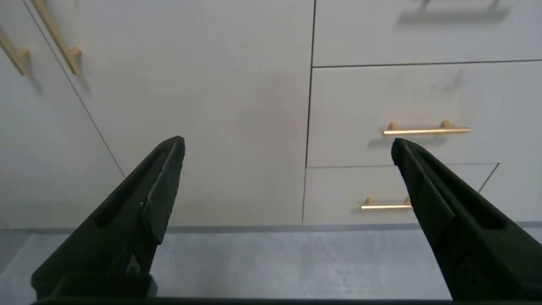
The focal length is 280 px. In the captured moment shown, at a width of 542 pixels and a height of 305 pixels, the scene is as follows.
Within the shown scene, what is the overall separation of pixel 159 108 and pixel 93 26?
152 mm

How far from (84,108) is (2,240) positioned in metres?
0.585

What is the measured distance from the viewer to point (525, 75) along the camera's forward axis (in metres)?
0.441

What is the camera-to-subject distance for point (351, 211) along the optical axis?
68.7 cm

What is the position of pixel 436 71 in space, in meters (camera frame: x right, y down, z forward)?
(0.265, -0.127, 0.436)

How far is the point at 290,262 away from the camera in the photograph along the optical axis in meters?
0.749

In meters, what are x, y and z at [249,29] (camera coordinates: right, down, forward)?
(-0.030, -0.174, 0.392)

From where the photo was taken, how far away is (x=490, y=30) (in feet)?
1.294

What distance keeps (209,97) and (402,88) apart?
0.325 m

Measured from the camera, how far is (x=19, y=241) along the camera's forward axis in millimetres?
800

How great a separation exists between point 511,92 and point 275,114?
402 mm

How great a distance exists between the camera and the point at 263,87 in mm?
455

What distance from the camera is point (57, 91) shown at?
18.65 inches

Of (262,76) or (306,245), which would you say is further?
(306,245)

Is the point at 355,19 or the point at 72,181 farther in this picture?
the point at 72,181

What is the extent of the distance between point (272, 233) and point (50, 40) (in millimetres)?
663

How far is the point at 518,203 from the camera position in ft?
2.198

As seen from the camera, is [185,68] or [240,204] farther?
[240,204]

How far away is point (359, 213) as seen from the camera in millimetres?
693

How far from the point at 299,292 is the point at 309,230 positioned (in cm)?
16.7

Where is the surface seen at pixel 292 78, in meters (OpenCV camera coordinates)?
(0.035, -0.117, 0.443)
